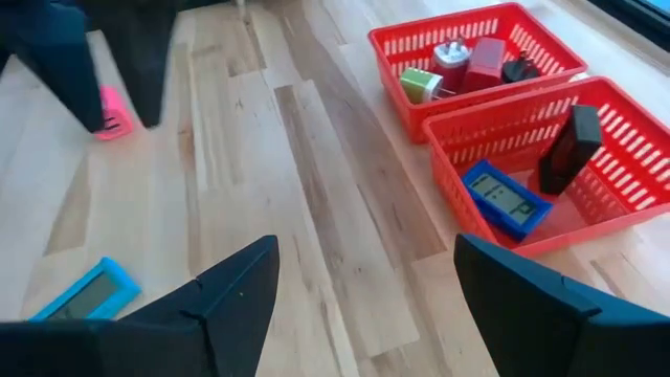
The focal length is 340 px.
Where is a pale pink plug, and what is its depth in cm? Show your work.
Position in the image: (115, 113)
Edges: (112, 138), (118, 95)
Size in the image = √((118 - 112)² + (138 - 95)²) = 43 px
Actual size ≈ 4.3 cm
Depth = focal length · actual size / size in the image = 340 · 4.3 / 43 = 34.0 cm
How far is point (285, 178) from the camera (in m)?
0.30
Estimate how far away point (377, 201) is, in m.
0.28
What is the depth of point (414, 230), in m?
0.26
